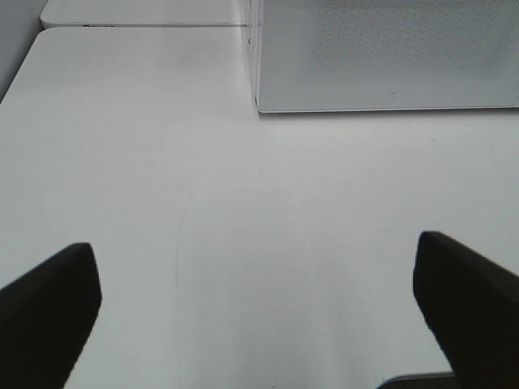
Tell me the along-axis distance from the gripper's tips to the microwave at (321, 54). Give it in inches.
Approximately 15.2 in.
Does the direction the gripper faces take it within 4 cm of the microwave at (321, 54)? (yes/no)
No.
